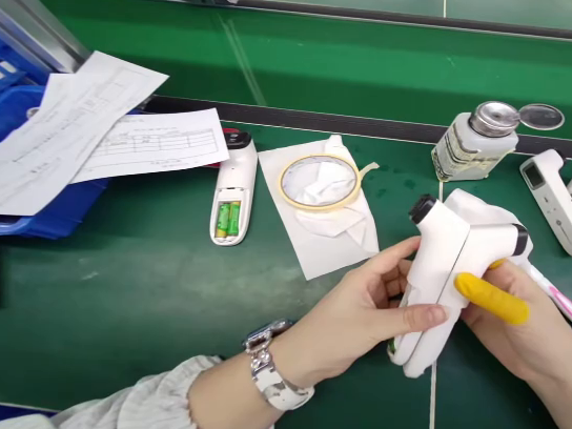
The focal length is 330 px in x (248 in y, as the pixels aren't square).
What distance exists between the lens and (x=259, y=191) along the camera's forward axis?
0.38 metres

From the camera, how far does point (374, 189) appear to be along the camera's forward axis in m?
0.36

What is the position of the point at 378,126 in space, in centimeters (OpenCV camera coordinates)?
(10.9, -13.8, 36.4)

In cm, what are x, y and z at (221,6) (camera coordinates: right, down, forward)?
(-12.7, -51.0, 56.6)

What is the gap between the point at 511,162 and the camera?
32.9 centimetres

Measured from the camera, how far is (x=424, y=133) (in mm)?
346

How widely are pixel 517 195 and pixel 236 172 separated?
1.011 ft

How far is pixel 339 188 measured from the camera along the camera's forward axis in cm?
35.3

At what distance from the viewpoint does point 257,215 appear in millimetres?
371

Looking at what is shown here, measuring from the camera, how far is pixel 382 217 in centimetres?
34.0

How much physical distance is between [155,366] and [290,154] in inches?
10.46

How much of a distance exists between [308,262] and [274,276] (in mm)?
34

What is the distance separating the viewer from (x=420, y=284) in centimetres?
23.2

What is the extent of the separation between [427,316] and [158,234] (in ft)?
0.92

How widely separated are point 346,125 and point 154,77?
21.7 centimetres

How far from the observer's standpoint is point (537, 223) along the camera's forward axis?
30.4cm

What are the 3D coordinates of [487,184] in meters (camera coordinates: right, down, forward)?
(0.227, -0.040, 0.332)
